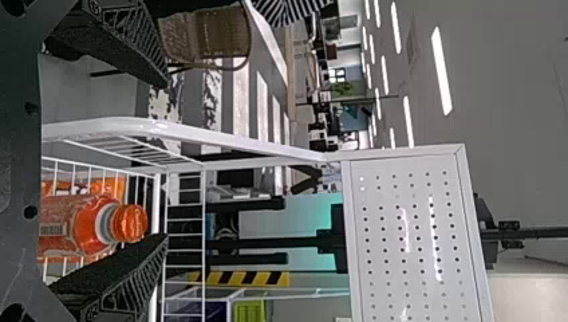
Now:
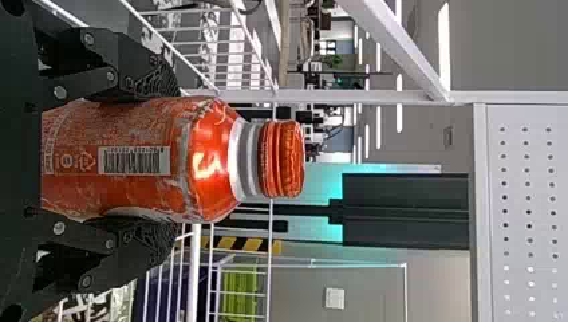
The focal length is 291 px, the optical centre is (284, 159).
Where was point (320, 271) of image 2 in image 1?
[326, 300]
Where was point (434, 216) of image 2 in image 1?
hidden
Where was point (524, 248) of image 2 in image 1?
[383, 268]
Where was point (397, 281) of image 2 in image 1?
hidden
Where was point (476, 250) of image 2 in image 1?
[349, 271]
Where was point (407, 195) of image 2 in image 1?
hidden
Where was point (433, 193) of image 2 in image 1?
hidden
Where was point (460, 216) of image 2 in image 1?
hidden
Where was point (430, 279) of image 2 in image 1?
hidden
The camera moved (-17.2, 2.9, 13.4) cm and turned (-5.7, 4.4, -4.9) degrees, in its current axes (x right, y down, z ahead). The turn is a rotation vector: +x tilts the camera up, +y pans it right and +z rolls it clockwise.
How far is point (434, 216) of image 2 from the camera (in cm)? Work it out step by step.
Same point in image 1: hidden, so can't triangulate
Estimated depth ≈ 121.4 cm
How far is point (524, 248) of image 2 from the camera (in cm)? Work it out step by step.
Same point in image 1: (383, 268)
Lens distortion: small
With the camera's turn undone = (383, 268) rotated by (5.7, -4.4, 4.9) degrees = (348, 241)
Shift in x = 348 - 524 = -176 px
Pixels from centre = 348 - 284 = 64 px
Depth = (focal length × move right - pixels from centre × move ahead) / shift = (291 × (-17.2) - 64 × 13.4) / (-176) = (-5005.2 - 857.6) / (-176) = -5862.8 / (-176) = 33.3 cm
